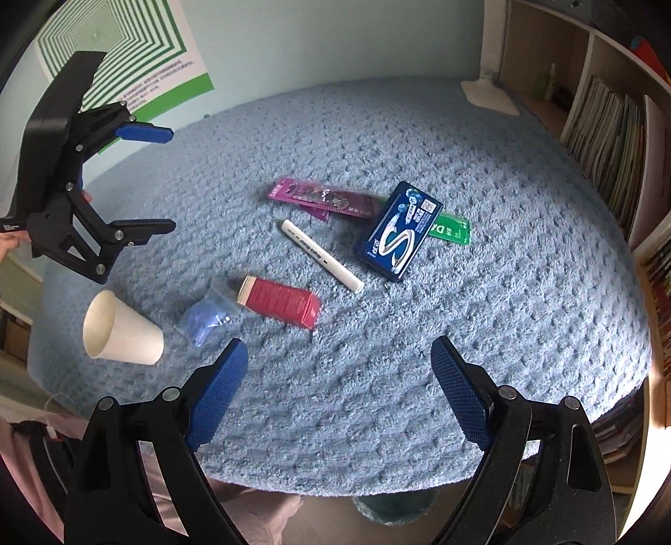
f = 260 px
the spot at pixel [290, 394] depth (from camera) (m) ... 0.206
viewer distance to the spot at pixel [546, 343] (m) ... 0.184
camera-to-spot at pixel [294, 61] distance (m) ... 0.422
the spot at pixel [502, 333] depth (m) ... 0.200
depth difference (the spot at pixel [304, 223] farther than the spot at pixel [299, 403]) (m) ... 0.089
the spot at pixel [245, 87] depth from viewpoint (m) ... 0.463
